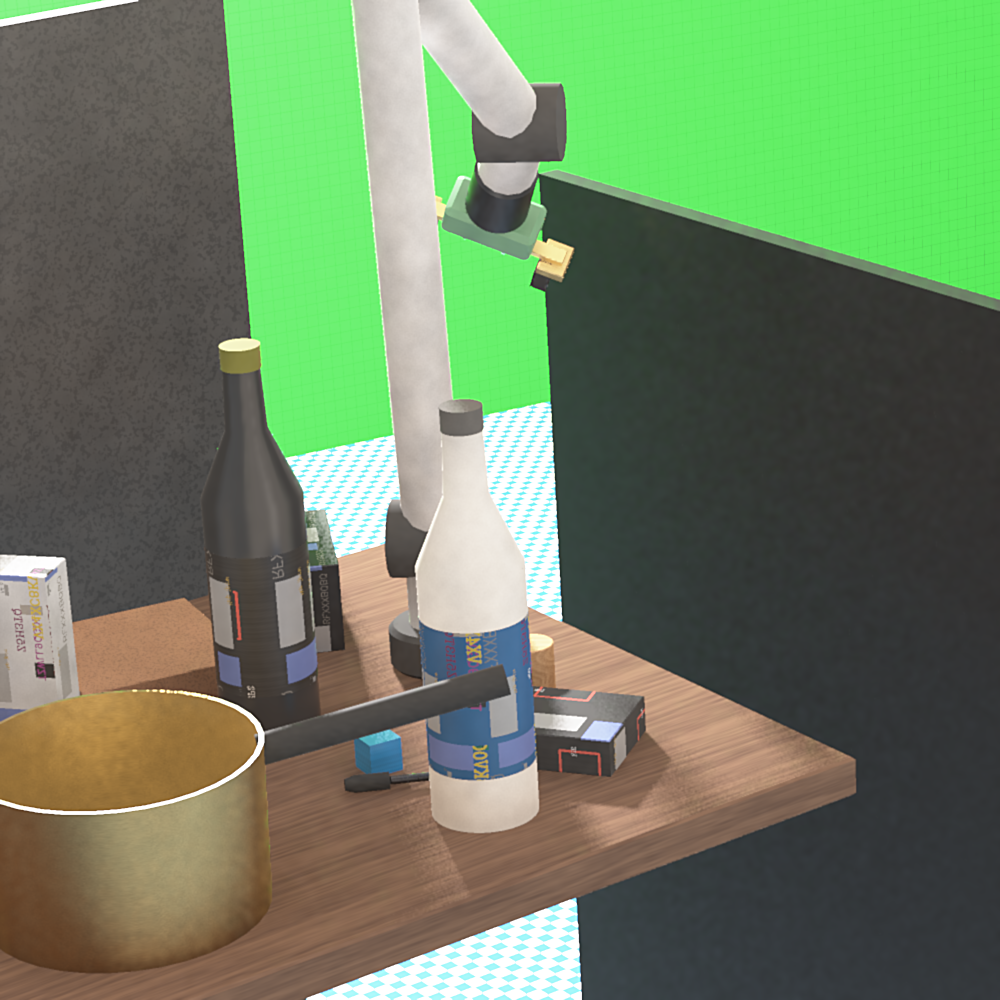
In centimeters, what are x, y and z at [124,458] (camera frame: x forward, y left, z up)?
(302.8, 33.2, 3.7)

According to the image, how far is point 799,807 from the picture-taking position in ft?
8.022

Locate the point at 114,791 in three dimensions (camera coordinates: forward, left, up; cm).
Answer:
(237.8, 26.8, -20.3)

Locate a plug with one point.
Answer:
(380, 781)

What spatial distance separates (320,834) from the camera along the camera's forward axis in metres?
2.392

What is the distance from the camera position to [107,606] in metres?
3.057

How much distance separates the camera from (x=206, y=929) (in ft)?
7.299

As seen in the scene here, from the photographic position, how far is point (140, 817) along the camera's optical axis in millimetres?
2176

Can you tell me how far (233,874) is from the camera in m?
2.232

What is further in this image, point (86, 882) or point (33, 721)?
point (33, 721)

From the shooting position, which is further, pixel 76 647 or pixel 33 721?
pixel 76 647

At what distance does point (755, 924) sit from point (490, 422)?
2.964 meters

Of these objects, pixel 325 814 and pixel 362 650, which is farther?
pixel 362 650

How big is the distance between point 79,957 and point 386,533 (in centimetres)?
52.0

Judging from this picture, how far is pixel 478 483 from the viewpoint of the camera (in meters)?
2.319

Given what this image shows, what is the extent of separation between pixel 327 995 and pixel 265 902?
169.5 cm

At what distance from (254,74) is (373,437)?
673 mm

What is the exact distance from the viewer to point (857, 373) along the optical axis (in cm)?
264.8
